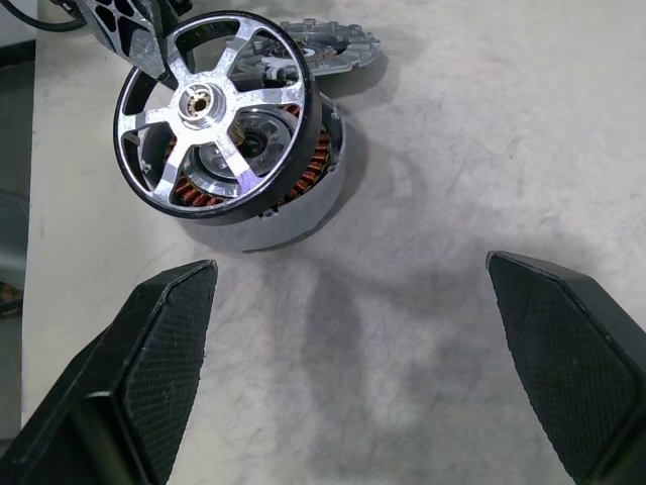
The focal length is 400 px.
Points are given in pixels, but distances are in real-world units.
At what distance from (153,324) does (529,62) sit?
26.7 centimetres

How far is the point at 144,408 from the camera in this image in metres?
0.062

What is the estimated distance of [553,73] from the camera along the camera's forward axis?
236 millimetres

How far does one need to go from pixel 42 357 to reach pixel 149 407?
0.469 ft

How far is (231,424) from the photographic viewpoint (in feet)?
0.497

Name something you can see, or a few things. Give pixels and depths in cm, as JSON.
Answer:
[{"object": "motor housing", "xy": [292, 196], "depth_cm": 15.9}]

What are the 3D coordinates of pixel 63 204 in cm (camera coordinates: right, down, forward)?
(-13.7, -2.0, 21.1)

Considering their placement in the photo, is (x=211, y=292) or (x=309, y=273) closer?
(x=211, y=292)

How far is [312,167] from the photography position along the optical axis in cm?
17.0

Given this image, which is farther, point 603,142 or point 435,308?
point 603,142

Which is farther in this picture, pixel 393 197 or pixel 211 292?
pixel 393 197

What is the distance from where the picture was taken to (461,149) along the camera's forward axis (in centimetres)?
20.6

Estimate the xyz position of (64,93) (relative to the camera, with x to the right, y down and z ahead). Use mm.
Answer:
(-168, -97, 259)

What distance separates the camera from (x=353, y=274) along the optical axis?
0.173m

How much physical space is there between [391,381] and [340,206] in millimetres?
82

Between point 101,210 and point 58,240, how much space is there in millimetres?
25

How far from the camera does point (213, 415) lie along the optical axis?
154 mm

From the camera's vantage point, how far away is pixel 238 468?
5.69 inches
